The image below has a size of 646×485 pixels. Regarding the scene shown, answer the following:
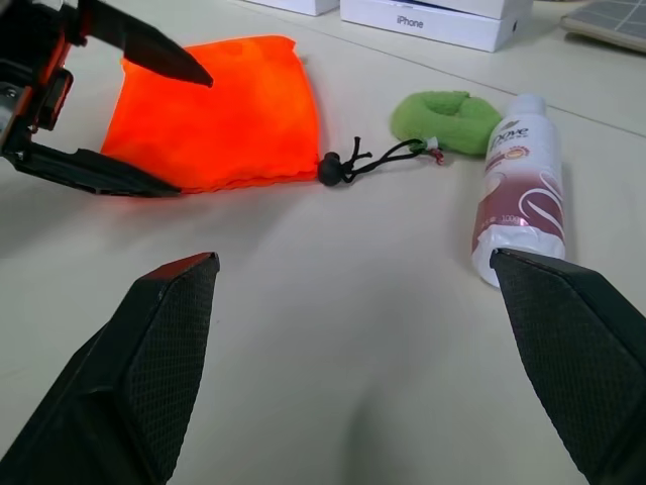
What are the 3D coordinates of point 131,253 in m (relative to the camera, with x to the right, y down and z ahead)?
(-0.096, 0.006, 0.204)

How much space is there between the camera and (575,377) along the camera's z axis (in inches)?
2.71

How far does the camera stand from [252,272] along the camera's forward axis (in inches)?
7.60

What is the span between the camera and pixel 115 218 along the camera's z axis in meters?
0.222

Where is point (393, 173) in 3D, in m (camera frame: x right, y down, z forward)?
(0.045, -0.041, 0.243)

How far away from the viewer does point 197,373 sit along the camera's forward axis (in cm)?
8.2

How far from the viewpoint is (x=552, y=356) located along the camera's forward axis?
0.075 meters

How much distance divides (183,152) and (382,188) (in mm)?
124

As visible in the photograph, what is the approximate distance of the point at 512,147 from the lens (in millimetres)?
203

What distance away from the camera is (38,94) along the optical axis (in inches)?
7.51

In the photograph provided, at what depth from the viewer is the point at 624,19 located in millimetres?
364

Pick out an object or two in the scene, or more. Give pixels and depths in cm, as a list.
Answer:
- tube (516,202): 17.3 cm

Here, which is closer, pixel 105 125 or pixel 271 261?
pixel 271 261

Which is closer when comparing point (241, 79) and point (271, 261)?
point (271, 261)

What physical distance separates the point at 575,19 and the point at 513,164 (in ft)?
0.914

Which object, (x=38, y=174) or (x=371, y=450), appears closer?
(x=371, y=450)

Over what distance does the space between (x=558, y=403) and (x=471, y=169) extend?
0.626 ft

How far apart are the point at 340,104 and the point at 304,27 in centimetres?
18.0
